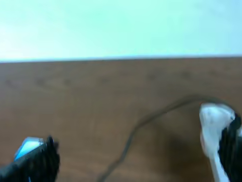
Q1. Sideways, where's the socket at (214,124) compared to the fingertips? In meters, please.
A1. 0.147 meters right

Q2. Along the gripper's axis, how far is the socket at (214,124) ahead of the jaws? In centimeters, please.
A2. approx. 17.4 centimeters

